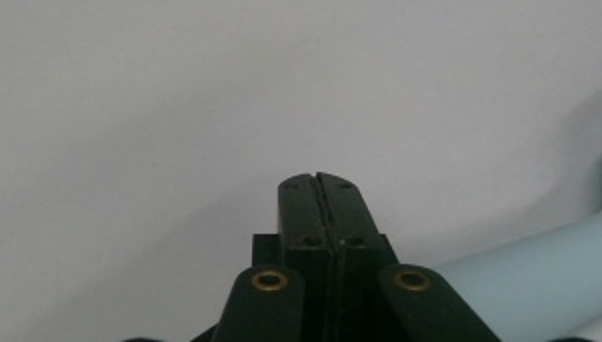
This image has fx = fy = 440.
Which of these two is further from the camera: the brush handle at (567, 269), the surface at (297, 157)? the surface at (297, 157)
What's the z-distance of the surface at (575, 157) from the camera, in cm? 14.1 cm
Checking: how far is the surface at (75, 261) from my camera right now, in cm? 12.0 cm
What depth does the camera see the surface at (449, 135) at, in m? 0.145 m
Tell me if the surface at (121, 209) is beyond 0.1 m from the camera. yes
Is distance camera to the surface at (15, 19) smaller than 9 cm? no
